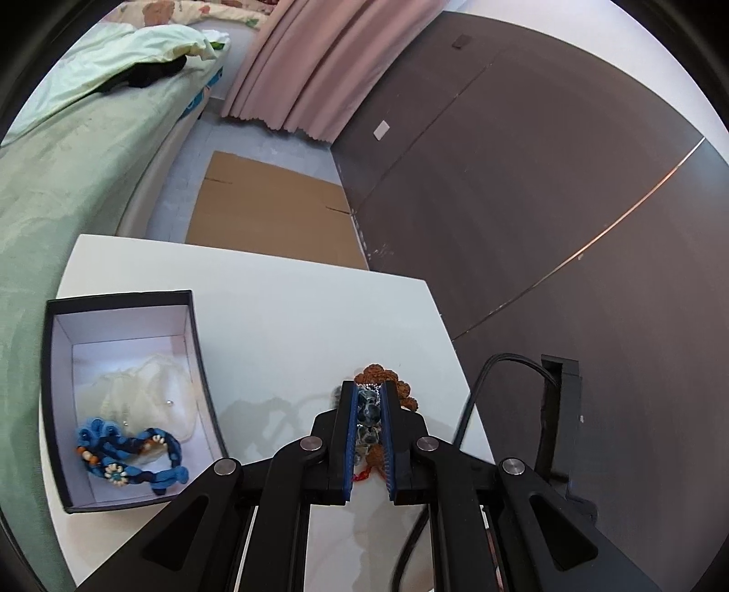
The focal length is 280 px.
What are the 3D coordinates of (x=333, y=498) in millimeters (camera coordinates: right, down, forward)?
(-9, 49, 64)

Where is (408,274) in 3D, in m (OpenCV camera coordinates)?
(0.140, -0.144, 0.934)

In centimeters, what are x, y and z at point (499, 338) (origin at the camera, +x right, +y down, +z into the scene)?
(33.7, 5.3, 65.4)

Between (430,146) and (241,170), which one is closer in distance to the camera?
(430,146)

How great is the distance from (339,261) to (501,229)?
0.589m

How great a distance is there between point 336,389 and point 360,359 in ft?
0.141

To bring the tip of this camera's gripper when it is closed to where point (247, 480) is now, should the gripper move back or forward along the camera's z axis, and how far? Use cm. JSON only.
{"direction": "back", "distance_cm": 6.7}

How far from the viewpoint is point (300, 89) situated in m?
1.045

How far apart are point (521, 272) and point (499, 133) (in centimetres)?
44.9

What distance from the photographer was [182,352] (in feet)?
0.567

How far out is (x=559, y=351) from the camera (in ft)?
1.726

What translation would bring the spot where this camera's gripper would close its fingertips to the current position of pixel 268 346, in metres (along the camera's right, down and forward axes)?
(-0.082, -0.010, 0.094)

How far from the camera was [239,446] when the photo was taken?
16.9 centimetres

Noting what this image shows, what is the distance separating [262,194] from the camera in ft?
3.215

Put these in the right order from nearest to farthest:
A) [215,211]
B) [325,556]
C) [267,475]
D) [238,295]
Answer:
[267,475] → [325,556] → [238,295] → [215,211]

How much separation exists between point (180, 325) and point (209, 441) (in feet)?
0.267

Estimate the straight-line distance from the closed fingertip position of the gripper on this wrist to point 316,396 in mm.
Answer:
109

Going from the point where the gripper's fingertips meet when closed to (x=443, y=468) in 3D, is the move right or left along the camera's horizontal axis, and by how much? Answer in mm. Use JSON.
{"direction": "right", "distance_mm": 21}

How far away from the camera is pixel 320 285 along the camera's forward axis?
292mm

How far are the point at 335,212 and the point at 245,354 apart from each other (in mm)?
1092

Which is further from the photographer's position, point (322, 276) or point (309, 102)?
point (309, 102)

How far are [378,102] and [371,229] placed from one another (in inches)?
30.34

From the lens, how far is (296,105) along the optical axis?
3.748ft

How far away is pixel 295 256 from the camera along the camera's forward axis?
916 millimetres

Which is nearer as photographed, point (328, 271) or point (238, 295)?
point (238, 295)

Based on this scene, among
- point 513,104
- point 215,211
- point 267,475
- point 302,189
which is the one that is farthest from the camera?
point 302,189

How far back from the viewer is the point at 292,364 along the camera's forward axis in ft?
0.750
